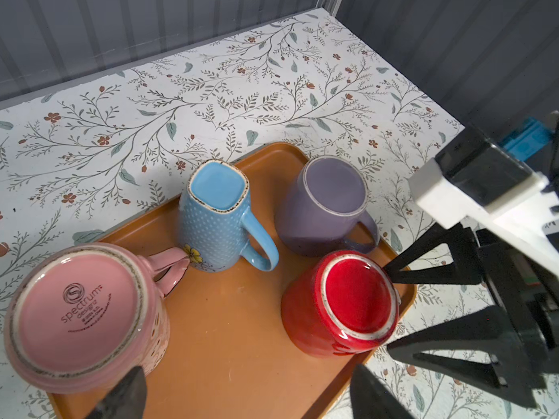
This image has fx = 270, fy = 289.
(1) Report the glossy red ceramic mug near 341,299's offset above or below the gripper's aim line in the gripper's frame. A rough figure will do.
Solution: You'd move 7 cm down.
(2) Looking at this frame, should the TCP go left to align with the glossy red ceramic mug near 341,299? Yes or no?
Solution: No.
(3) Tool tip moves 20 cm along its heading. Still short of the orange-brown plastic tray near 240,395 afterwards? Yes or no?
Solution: No.
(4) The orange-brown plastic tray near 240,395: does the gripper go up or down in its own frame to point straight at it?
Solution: The gripper should go down.
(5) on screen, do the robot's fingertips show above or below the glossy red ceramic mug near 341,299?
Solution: The robot's fingertips appear below the glossy red ceramic mug near 341,299 in the picture.
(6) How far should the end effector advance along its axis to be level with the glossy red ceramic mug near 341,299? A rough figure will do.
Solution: The glossy red ceramic mug near 341,299: 12 cm.
